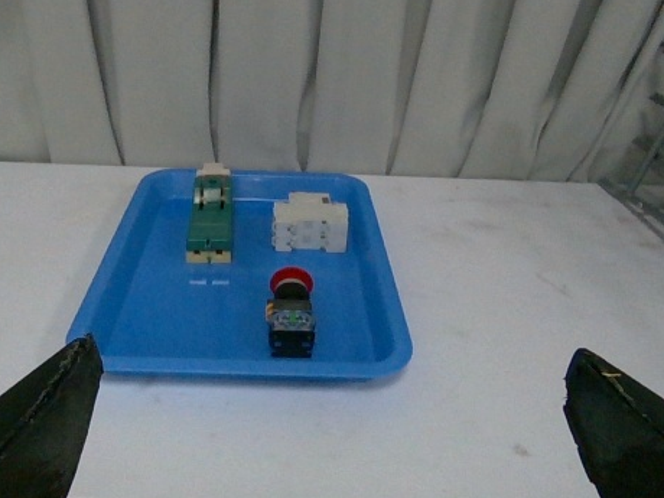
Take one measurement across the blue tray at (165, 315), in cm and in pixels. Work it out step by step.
Actual span ≈ 26.1 cm
Opposite edges: (99, 270), (393, 279)
Span in pixels = √((393 − 99)² + (279 − 270)²) = 294 px
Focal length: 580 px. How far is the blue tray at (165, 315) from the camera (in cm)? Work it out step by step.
Depth = focal length × actual span ÷ span in pixels = 580 × 26.1 ÷ 294 = 51.5 cm
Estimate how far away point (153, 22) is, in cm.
64.3
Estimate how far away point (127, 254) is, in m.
0.550
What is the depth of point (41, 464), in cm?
8.1
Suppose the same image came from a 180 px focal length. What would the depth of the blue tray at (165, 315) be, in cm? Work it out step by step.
Depth = focal length × actual span ÷ span in pixels = 180 × 26.1 ÷ 294 = 16.0 cm
